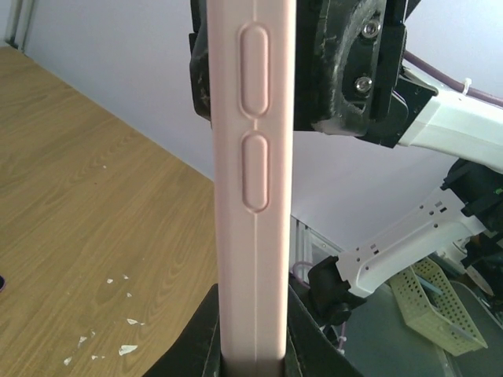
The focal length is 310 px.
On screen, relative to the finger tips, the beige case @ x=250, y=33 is higher.
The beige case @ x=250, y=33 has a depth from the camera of 0.055 m.
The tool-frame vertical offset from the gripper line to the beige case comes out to 0.074 m up.
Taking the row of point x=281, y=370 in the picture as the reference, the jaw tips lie above it.
